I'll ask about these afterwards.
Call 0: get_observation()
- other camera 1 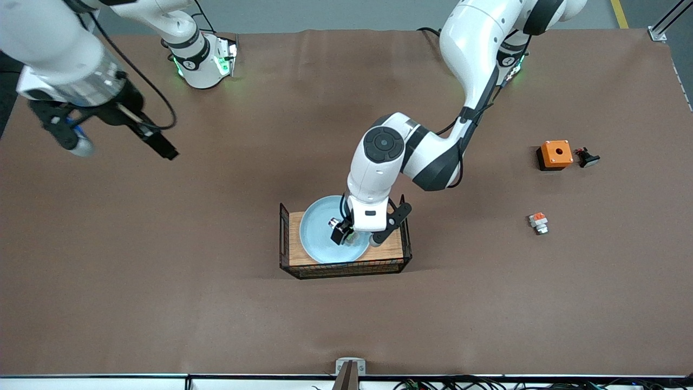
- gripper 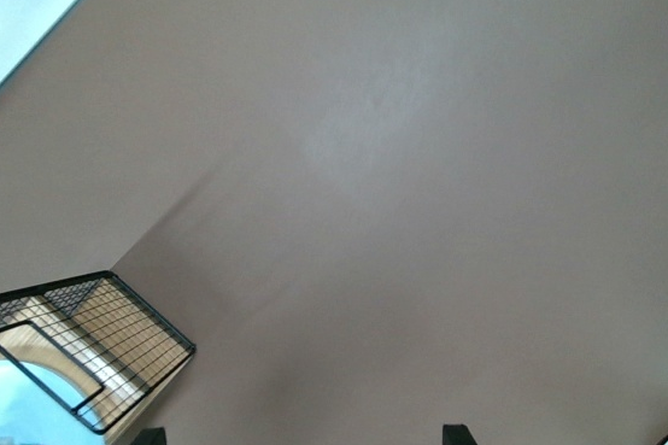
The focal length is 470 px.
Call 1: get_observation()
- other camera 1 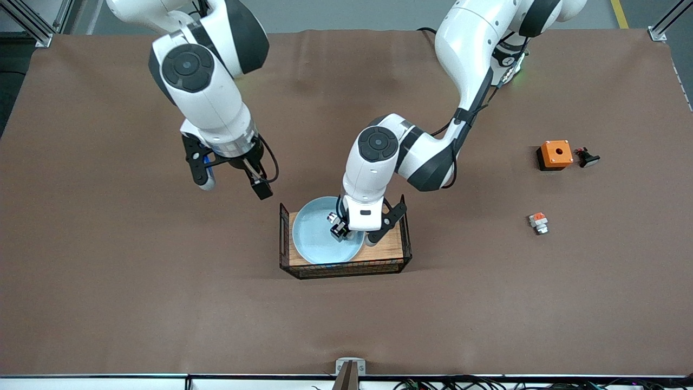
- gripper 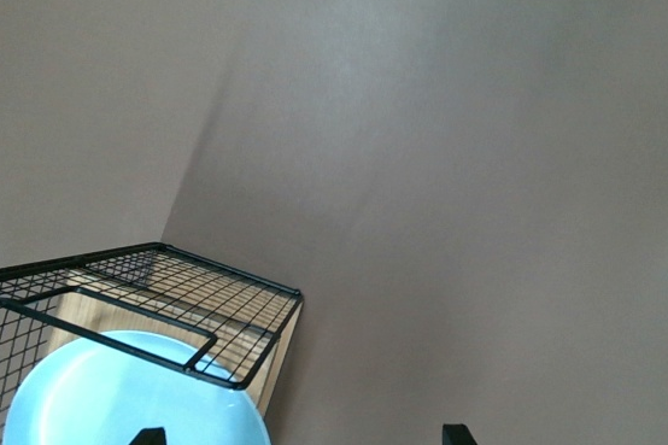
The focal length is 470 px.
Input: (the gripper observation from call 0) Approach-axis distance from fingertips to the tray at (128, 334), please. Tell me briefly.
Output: The tray at (128, 334) is 36.1 cm ahead.
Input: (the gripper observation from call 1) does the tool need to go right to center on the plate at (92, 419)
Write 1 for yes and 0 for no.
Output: 0
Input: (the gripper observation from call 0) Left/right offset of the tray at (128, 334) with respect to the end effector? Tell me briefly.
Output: Just about 22.1 cm left.
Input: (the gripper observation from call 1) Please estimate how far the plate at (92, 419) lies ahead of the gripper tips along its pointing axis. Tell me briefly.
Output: Something like 15.2 cm.
